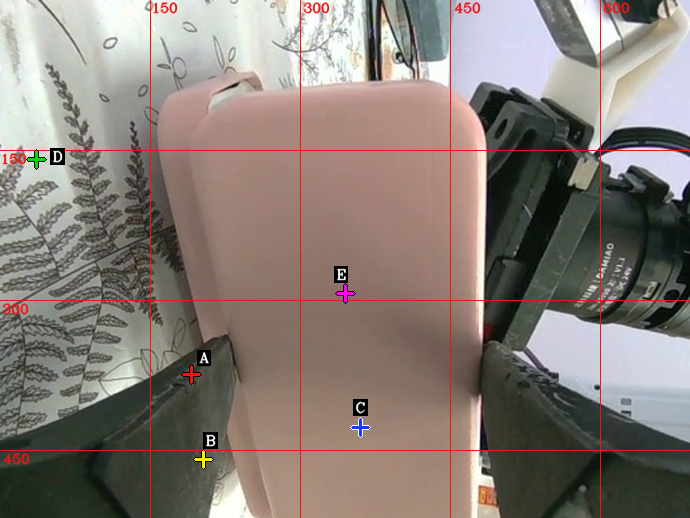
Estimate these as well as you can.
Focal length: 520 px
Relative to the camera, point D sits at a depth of 122 mm.
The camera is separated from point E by 133 mm.
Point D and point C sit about 107 mm from each other.
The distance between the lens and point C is 149 mm.
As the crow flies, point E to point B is 52 mm.
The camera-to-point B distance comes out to 119 mm.
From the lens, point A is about 116 mm away.
